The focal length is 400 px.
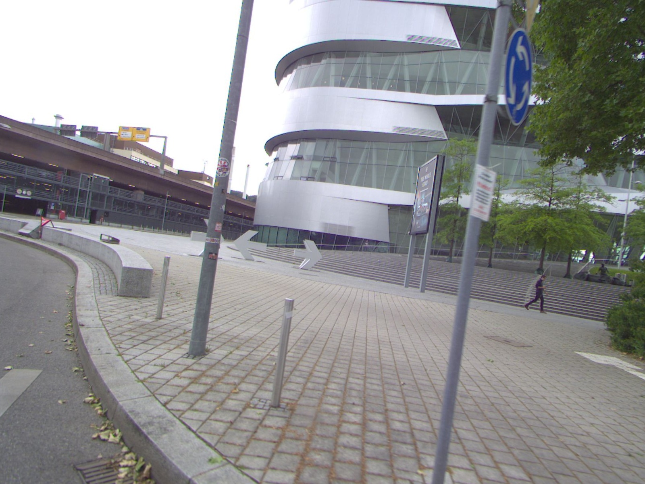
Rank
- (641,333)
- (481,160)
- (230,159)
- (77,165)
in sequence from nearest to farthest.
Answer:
(481,160) → (230,159) → (641,333) → (77,165)

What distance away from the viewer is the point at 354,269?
2958 centimetres

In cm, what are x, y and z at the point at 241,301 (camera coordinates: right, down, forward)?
(-176, 125, 875)

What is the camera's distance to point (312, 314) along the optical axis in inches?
324

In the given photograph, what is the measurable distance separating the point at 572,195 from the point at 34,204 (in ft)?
260

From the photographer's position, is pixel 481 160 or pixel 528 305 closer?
pixel 481 160

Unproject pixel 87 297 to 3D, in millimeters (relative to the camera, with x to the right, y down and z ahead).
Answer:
(-3989, 912, 6969)

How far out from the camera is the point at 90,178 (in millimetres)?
64989

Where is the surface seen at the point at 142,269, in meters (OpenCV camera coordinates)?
(-3.30, 0.50, 7.51)

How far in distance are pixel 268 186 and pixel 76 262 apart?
60.6 meters

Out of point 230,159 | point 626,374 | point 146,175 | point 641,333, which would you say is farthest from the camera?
point 146,175

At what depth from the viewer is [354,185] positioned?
6326 cm

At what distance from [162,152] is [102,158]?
45.1ft

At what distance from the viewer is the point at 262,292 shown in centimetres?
1062

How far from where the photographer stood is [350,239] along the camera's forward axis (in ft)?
207

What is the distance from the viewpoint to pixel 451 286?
24.7 meters

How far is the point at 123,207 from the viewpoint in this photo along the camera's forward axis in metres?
71.8

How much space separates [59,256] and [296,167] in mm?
55562

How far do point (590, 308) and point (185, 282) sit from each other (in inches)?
830

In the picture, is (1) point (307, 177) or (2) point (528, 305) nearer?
(2) point (528, 305)

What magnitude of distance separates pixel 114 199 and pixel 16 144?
1494cm

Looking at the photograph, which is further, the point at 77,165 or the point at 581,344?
the point at 77,165

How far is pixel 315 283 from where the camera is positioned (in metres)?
14.4
